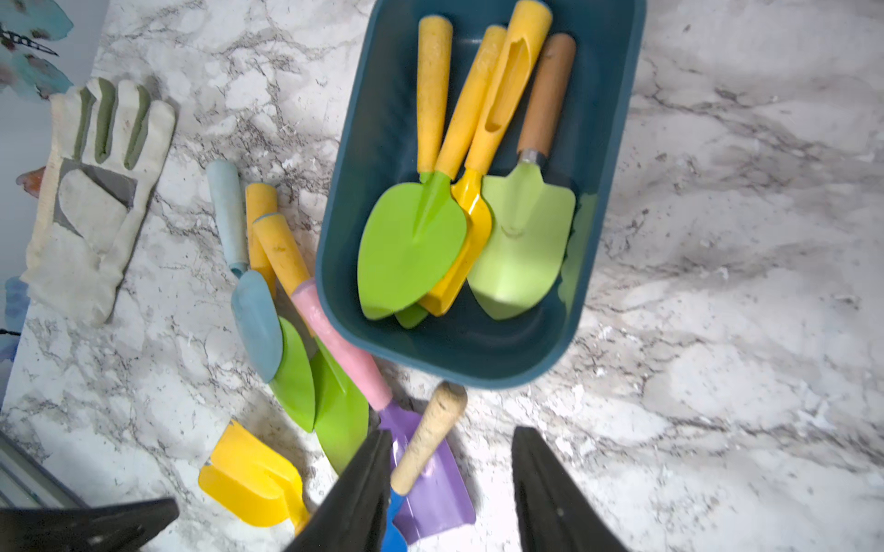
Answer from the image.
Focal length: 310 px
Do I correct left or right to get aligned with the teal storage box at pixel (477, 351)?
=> Right.
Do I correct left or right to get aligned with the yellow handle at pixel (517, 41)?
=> Right.
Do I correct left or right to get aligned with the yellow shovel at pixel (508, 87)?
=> Right.
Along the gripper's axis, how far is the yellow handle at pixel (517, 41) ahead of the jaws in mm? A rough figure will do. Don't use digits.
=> One hundred seventy-six millimetres.
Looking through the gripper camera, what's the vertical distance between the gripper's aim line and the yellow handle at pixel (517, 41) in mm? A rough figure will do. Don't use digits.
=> One hundred twenty-four millimetres up.
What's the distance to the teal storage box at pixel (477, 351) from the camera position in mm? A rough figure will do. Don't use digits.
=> Two hundred seventeen millimetres.
